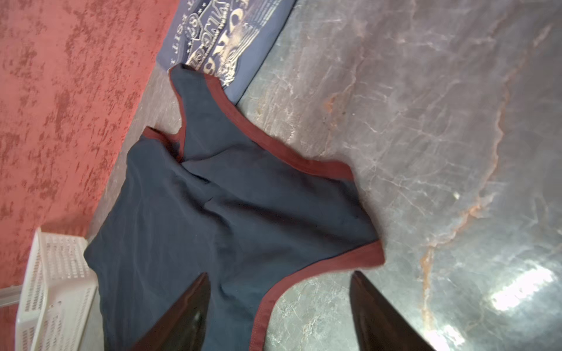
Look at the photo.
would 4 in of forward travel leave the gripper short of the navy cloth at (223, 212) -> Yes
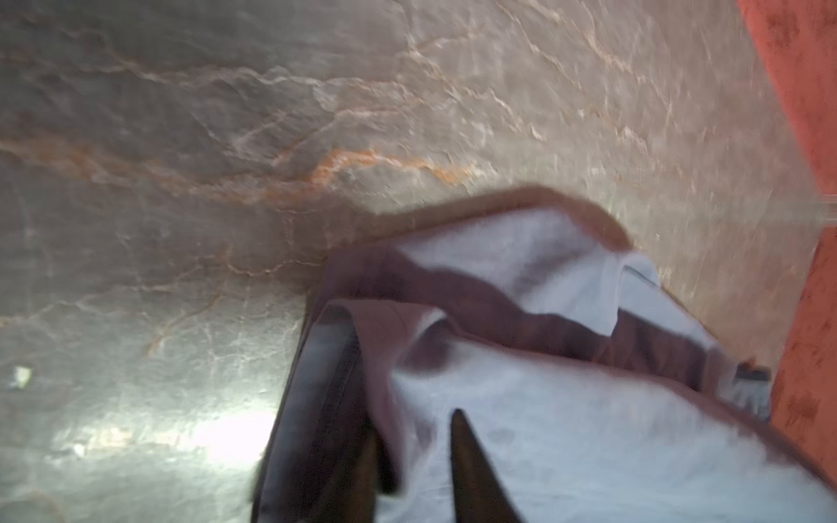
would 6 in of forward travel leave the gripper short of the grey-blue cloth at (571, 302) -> No
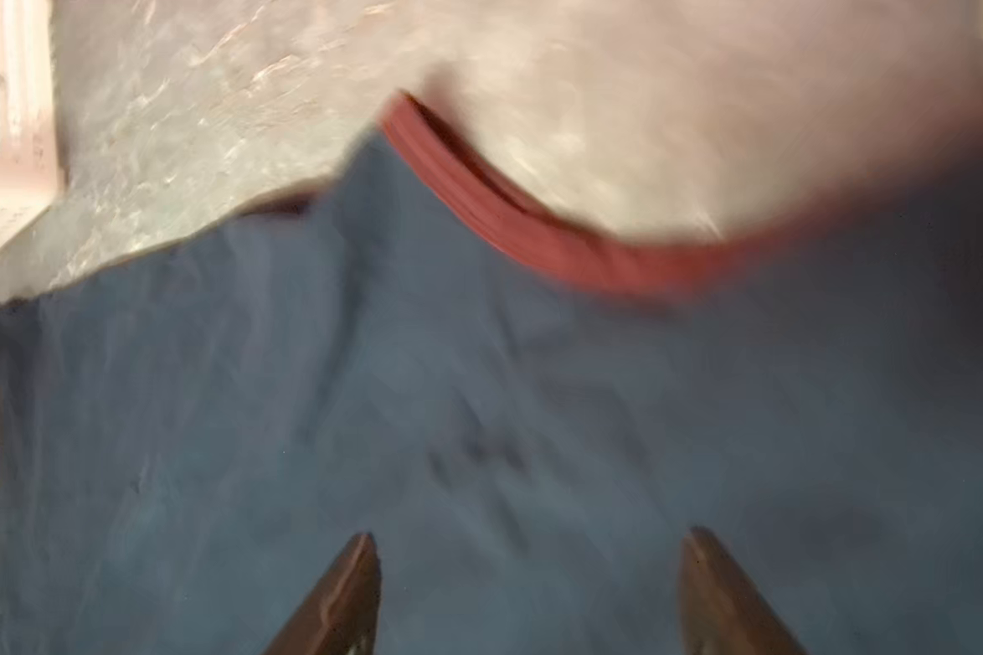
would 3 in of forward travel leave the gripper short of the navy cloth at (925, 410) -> No
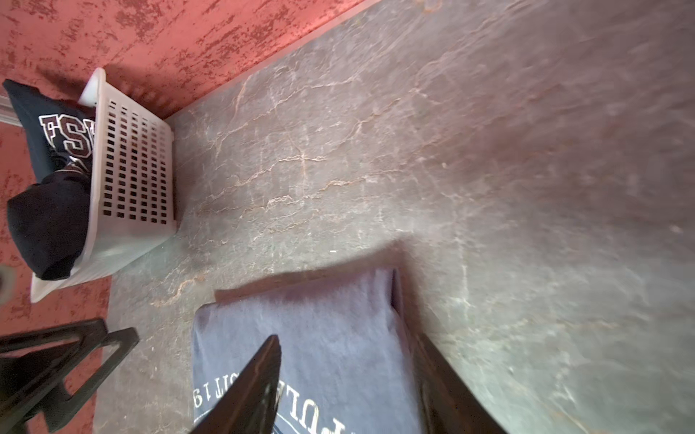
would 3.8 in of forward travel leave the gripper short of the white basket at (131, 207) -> Yes
